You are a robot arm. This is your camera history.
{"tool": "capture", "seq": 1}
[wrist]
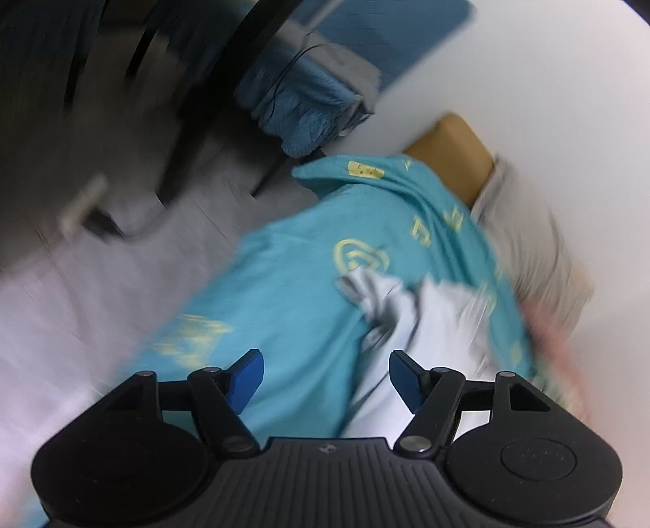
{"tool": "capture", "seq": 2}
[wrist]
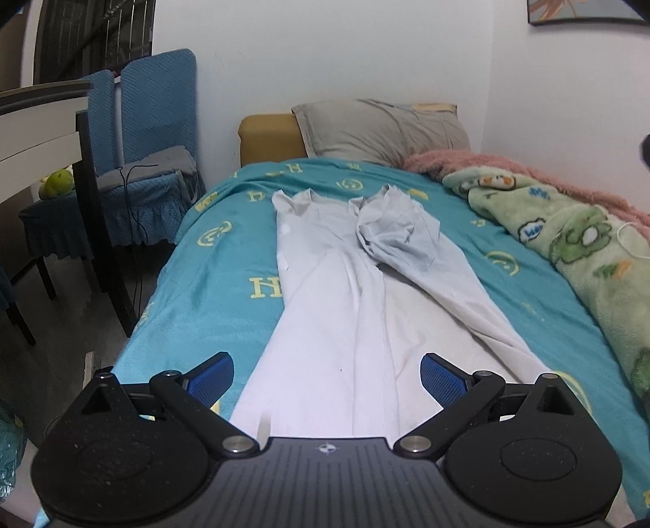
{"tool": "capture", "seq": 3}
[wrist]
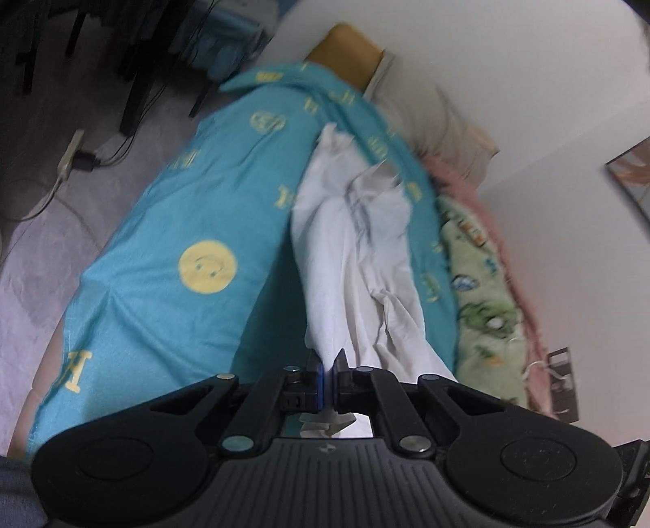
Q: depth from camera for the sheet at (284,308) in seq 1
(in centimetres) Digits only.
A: 21.9
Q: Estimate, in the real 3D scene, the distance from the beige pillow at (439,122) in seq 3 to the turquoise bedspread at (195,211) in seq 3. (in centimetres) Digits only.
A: 106.0
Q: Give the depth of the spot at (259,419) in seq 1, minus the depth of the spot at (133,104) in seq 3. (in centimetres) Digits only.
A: -53.2
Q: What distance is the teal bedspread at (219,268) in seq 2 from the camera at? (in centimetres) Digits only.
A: 43.7
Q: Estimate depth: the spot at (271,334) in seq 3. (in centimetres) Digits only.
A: 38.4
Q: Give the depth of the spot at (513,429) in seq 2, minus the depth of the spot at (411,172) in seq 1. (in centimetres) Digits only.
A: -47.3
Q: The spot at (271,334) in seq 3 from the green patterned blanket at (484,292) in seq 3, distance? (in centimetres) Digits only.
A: 66.0
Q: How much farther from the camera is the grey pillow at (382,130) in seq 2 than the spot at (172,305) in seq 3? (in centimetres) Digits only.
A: 71.4
